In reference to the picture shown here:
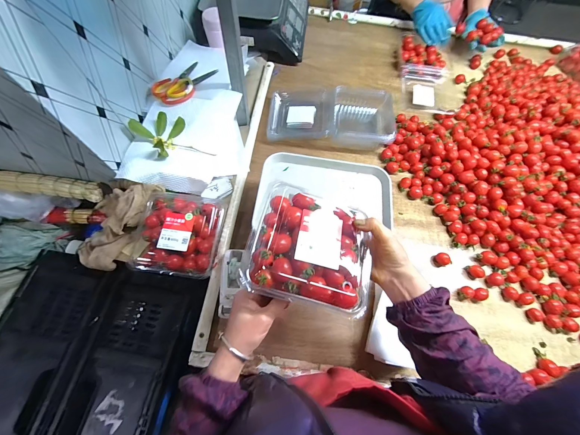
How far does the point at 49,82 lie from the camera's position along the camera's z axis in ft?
1.244

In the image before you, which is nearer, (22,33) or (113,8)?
(22,33)

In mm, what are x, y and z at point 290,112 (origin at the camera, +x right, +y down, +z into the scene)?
(1, -314, 744)

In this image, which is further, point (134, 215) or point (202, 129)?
point (202, 129)

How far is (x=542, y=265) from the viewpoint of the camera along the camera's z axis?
1.954 feet

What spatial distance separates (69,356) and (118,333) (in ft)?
0.304

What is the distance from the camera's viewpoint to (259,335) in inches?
13.43

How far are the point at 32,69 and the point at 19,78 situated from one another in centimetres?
2.5

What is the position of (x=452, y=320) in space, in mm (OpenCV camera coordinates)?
(216, 137, 331)

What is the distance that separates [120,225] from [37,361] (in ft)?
1.120

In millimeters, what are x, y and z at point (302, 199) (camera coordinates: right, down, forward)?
(19, -28, 384)

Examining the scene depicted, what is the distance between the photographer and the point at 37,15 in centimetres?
35.1

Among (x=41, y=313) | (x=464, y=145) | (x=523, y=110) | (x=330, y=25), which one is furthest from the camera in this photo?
(x=330, y=25)

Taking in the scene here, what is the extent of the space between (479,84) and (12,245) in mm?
1443

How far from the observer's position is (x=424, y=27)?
85.6 cm

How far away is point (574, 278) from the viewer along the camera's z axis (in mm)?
582

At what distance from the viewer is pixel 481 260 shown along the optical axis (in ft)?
1.989

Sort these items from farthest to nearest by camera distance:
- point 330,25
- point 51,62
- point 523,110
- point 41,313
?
1. point 330,25
2. point 523,110
3. point 41,313
4. point 51,62

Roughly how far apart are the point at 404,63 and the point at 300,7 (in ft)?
1.408

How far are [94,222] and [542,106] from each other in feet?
4.406

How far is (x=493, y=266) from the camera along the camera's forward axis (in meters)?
0.602

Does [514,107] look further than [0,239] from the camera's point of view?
Yes

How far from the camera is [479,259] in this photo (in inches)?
23.99
